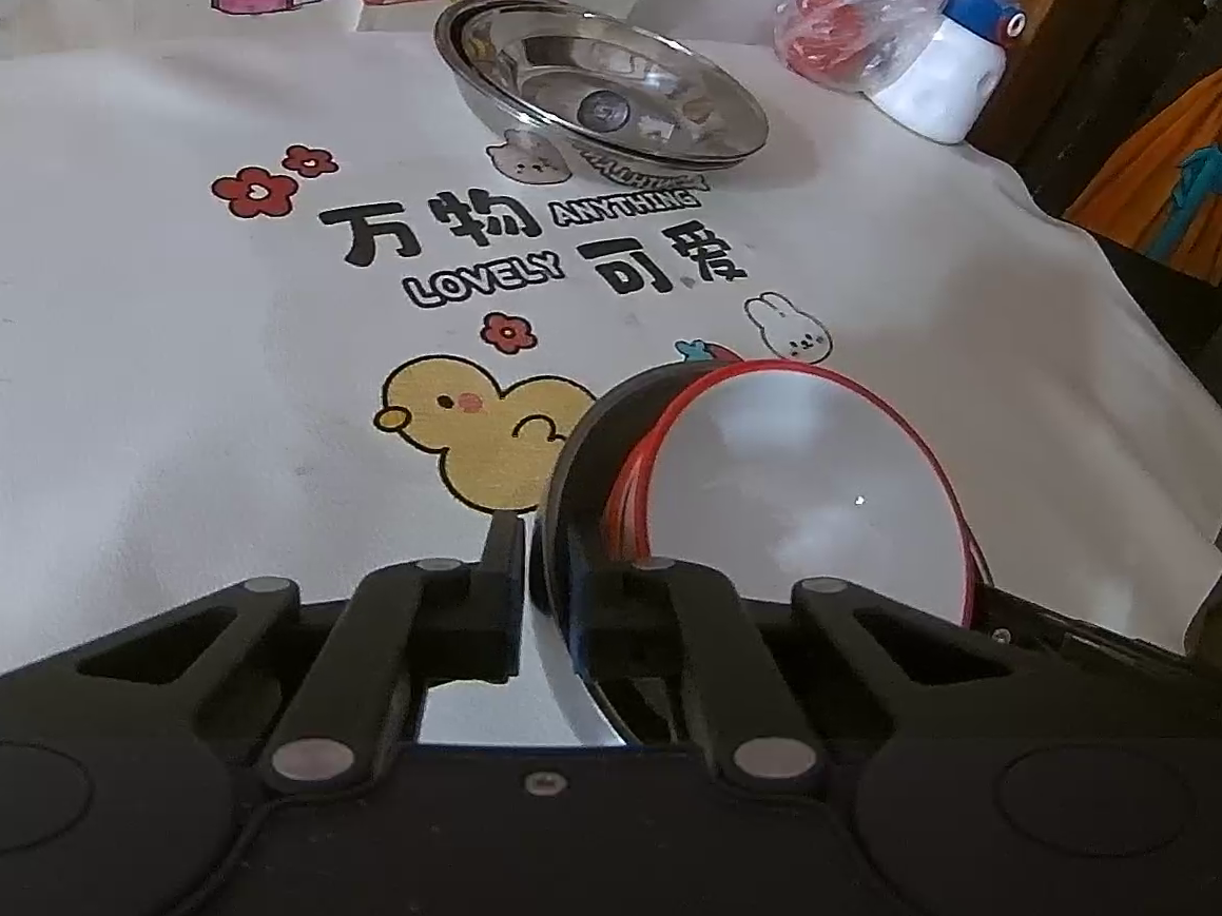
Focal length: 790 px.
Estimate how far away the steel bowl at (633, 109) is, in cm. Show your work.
Physical size ≈ 15.7 cm
Opposite edges: (434, 31), (749, 156)
Size in pixels = sqrt((749 - 434)^2 + (156 - 31)^2) = 339 px
Depth = focal length * physical size / size in pixels = 790 * 15.7 / 339 = 36.6 cm
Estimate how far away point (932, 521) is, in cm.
16.7
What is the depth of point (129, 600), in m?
0.16
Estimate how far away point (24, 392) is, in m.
0.18
